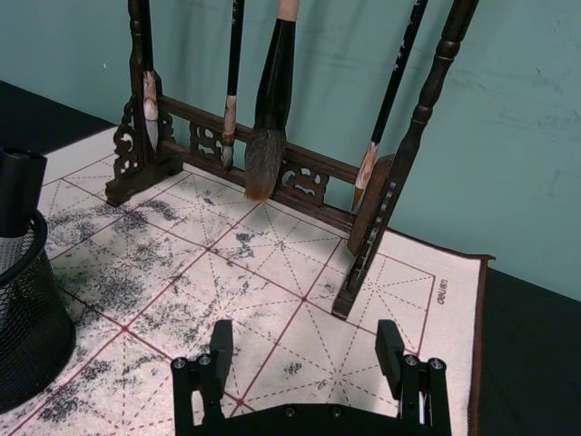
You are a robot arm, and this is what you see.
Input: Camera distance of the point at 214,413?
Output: about 4.5 inches
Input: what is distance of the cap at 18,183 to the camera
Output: about 7.0 inches
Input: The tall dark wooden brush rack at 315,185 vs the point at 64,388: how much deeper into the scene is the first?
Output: about 3.3 inches
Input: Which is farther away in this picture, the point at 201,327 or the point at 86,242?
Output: the point at 86,242
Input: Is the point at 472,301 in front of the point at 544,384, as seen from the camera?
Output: nope
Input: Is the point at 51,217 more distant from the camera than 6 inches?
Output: yep
